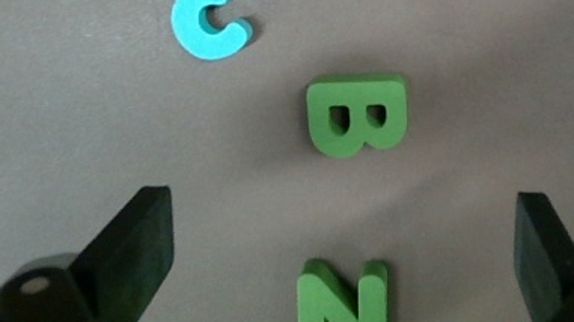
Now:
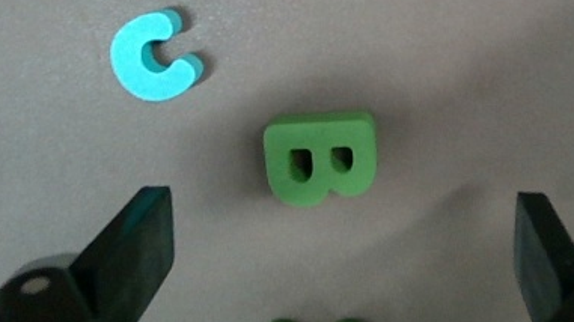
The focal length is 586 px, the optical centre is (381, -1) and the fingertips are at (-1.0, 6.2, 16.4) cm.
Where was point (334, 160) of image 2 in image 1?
[369, 116]
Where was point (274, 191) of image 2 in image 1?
[315, 143]
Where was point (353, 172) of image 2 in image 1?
[386, 127]
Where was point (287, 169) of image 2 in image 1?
[326, 123]
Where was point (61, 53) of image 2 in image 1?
[124, 15]
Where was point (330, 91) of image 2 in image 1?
[367, 54]
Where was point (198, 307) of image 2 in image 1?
[241, 246]
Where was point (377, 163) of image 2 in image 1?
[408, 119]
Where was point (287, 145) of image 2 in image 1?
[327, 102]
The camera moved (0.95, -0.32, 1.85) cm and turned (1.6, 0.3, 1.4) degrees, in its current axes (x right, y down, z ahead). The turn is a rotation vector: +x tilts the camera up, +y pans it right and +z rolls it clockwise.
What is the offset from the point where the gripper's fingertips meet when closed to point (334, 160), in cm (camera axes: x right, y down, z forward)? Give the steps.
Same point in image 1: (369, 116)
Lens distortion: small
With the camera's turn undone = (369, 116) rotated by (-1.6, -0.3, -1.4) degrees = (369, 133)
Disparity in x = 369 - 334 = 35 px
Pixels from centre = 369 - 381 = -12 px
Depth = (focal length * move right - pixels from centre * move ahead) / disparity = (586 * 0.95 - (-12) * 1.85) / 35 = (556.7 - (-22.2)) / 35 = 578.9 / 35 = 16.5 cm
Right of the camera = (x - centre x) * depth / focal length = (334 - 381) * 16.5 / 586 = -1.3 cm
Down from the camera = (y - centre y) * depth / focal length = (160 - (-1)) * 16.5 / 586 = 4.5 cm
Offset = (right, down, depth) - fingertips = (-1.3, 4.5, 16.5) - (-1.0, 6.2, 16.4) = (-0.3, -1.7, 0.1) cm
Between the fingers? maybe
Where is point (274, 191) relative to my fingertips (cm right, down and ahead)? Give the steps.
Same point in image 1: (315, 143)
Lens distortion: small
With the camera's turn undone = (315, 143) rotated by (-1.6, -0.3, -1.4) degrees = (315, 162)
Disparity in x = 315 - 274 = 41 px
Pixels from centre = 315 - 381 = -66 px
Depth = (focal length * move right - pixels from centre * move ahead) / disparity = (586 * 0.95 - (-66) * 1.85) / 41 = (556.7 - (-122.1)) / 41 = 678.8 / 41 = 16.6 cm
Right of the camera = (x - centre x) * depth / focal length = (274 - 381) * 16.6 / 586 = -3.0 cm
Down from the camera = (y - centre y) * depth / focal length = (191 - (-1)) * 16.6 / 586 = 5.4 cm
Offset = (right, down, depth) - fingertips = (-3.0, 5.4, 16.6) - (-1.0, 6.2, 16.4) = (-2.0, -0.8, 0.2) cm
Between the fingers? yes
